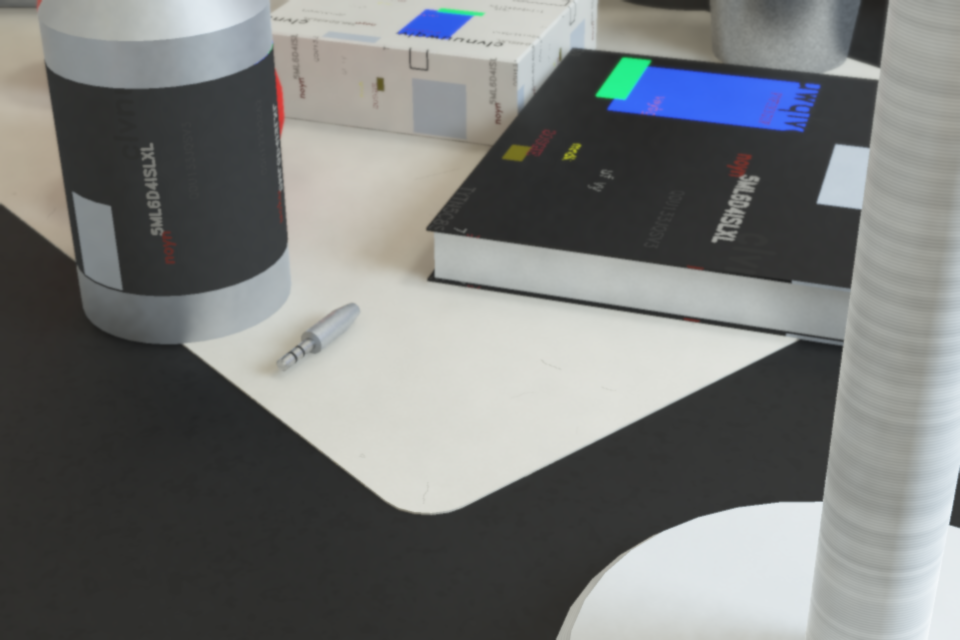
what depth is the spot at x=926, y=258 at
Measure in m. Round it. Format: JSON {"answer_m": 0.23}
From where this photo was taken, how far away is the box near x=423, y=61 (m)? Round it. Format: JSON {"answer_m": 0.53}
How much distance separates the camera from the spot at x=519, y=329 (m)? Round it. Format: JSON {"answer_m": 0.42}
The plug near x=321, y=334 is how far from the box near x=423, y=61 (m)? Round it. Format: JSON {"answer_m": 0.15}
